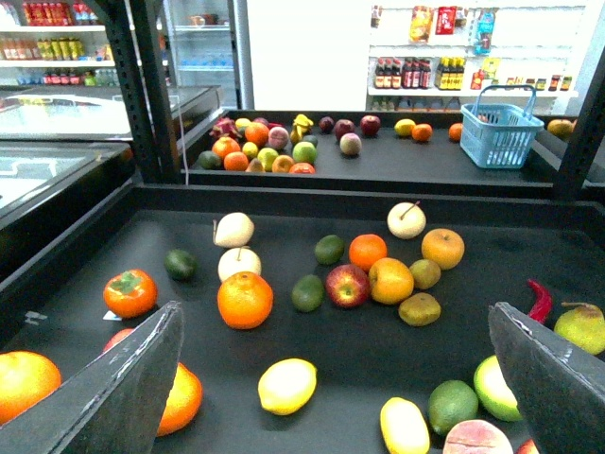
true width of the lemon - 8.0 cm
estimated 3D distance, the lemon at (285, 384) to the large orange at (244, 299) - 16.8 cm
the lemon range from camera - 49.7 cm
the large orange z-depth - 61.8 cm
